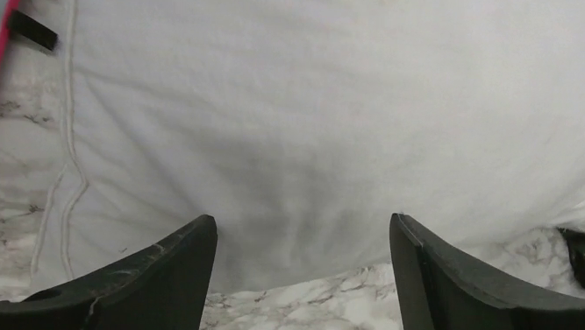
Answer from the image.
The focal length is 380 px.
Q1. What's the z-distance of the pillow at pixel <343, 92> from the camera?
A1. 152 mm

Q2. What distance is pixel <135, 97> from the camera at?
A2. 159 mm

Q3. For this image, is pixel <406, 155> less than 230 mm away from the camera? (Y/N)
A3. Y

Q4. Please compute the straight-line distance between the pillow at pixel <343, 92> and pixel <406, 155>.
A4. 42 mm

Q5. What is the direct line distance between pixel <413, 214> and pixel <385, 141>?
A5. 48 mm

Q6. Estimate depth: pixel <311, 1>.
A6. 145 mm

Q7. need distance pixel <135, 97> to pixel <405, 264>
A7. 122 mm

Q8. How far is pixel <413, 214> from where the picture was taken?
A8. 186 mm

